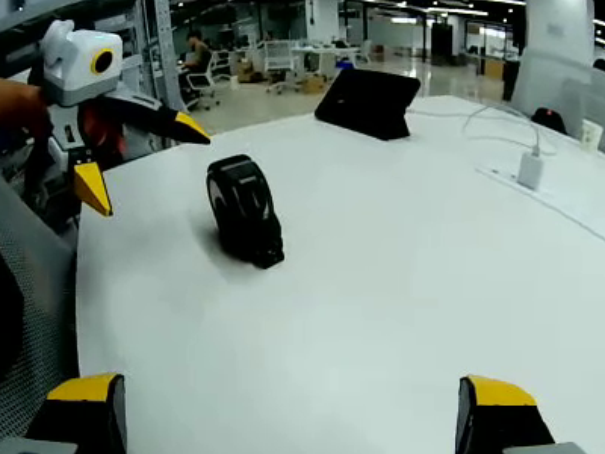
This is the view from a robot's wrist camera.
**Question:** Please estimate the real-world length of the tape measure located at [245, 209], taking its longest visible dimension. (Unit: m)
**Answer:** 0.107 m

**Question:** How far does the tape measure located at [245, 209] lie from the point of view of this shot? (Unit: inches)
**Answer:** 11.2 in

